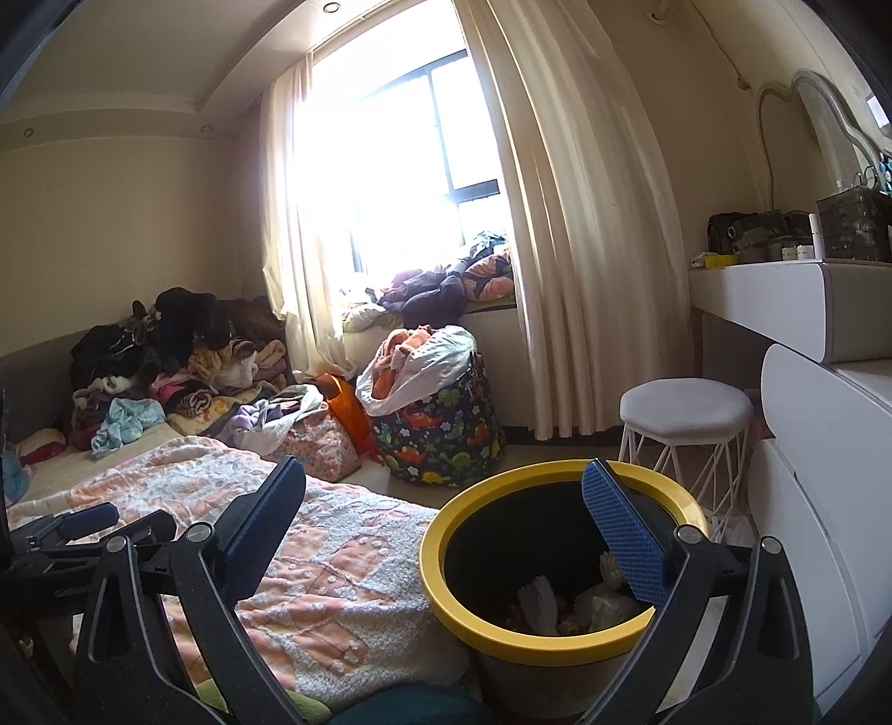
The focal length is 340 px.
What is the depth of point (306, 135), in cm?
161.5
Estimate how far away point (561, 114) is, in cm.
102.2
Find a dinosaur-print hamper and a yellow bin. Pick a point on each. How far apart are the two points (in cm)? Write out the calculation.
Dinosaur-print hamper: at (447, 439), depth ≈ 121.7 cm
Yellow bin: at (522, 525), depth ≈ 37.4 cm
Offset across the image ≈ 10.8 cm
Depth offset = 121.7 − 37.4 = 84.3 cm
Total distance = √(offset across the image² + depth offset²) = √(10.8² + 84.3²) = 85.0 cm
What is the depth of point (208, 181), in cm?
207.1
